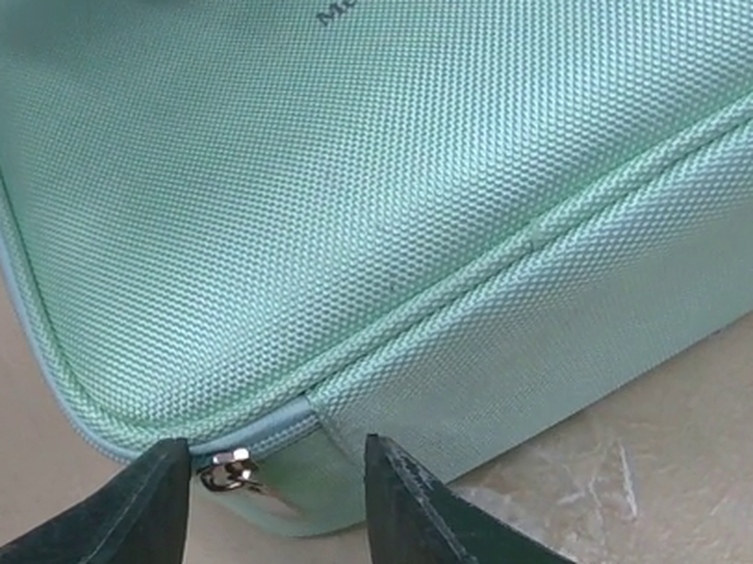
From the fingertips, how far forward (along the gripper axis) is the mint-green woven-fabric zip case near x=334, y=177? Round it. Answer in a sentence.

I'd say 2 inches.

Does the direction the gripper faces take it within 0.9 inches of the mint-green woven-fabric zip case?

No.

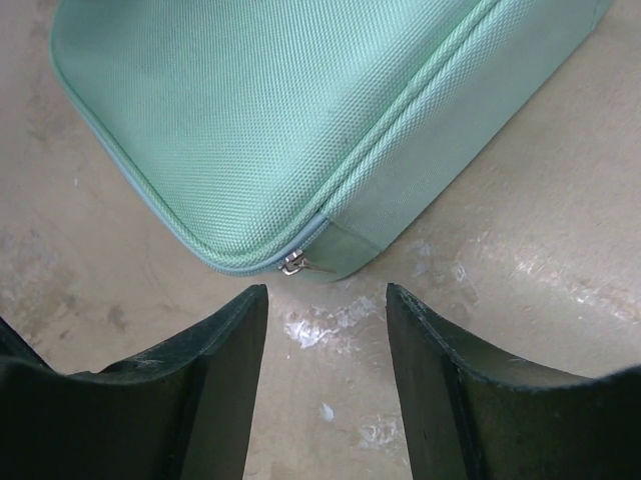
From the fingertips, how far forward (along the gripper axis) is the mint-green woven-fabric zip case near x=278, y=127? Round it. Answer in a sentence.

I'd say 2 inches.

